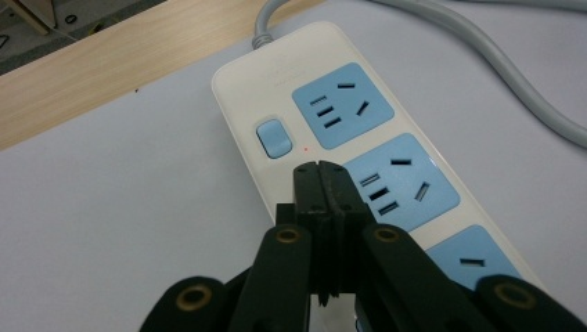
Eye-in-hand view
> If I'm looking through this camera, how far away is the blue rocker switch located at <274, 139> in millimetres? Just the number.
129
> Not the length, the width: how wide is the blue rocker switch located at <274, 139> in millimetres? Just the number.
12
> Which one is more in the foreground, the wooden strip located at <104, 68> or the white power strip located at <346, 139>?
white power strip
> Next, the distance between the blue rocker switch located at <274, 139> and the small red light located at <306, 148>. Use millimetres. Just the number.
15
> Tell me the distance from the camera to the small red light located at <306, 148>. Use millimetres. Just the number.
125
